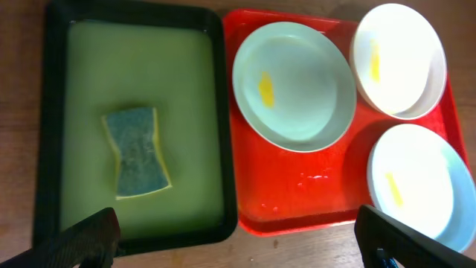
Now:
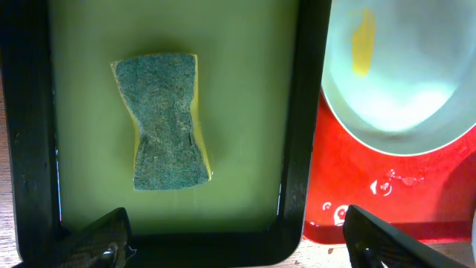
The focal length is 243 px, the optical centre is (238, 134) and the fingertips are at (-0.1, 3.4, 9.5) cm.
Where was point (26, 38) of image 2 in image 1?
[52, 106]
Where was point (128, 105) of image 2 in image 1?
[112, 140]
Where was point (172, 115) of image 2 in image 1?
[141, 143]
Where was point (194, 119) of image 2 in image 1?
[156, 146]
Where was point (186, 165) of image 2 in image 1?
[152, 174]
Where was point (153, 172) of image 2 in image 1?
[129, 182]
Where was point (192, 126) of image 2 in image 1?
[154, 150]
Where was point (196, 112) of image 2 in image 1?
[157, 142]
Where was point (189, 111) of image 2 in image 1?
[152, 140]
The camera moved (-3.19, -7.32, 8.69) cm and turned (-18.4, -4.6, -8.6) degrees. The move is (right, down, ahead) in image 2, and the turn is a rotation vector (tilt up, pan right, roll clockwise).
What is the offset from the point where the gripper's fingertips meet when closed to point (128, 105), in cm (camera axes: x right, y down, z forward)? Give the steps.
In image 1: (112, 140)
Lens distortion: small
Corrected for the turn = (112, 140) rotated by (18.4, 4.6, 8.6) degrees = (136, 43)
Disparity in y = 43 - 105 = -62 px
Pixels from centre = 43 - 134 = -91 px
Depth = (focal length * move down - pixels from centre * move ahead) / disparity = (243 * (-7.32) - (-91) * 8.69) / (-62) = (-1778.76 - (-790.79)) / (-62) = -987.97 / (-62) = 15.9 cm
Right of the camera = (x - centre x) * depth / focal length = (128 - 238) * 15.9 / 243 = -7.2 cm
Down from the camera = (y - centre y) * depth / focal length = (105 - 134) * 15.9 / 243 = -1.9 cm
From the fingertips = (right, down, depth) - fingertips = (-7.2, -1.9, 15.9) - (-0.1, 3.4, 9.5) = (-7.1, -5.3, 6.4) cm
If I closed now, would that point be between the fingertips? no
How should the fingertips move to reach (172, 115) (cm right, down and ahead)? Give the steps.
In image 1: (141, 143)
Lens distortion: small
Corrected for the turn = (141, 143) rotated by (18.4, 4.6, 8.6) degrees = (165, 50)
Disparity in y = 50 - 115 = -65 px
Pixels from centre = 50 - 134 = -84 px
Depth = (focal length * move down - pixels from centre * move ahead) / disparity = (243 * (-7.32) - (-84) * 8.69) / (-65) = (-1778.76 - (-729.96)) / (-65) = -1048.8 / (-65) = 16.1 cm
Right of the camera = (x - centre x) * depth / focal length = (172 - 238) * 16.1 / 243 = -4.4 cm
Down from the camera = (y - centre y) * depth / focal length = (115 - 134) * 16.1 / 243 = -1.3 cm
From the fingertips = (right, down, depth) - fingertips = (-4.4, -1.3, 16.1) - (-0.1, 3.4, 9.5) = (-4.3, -4.7, 6.6) cm
If I closed now, would that point be between the fingertips? no
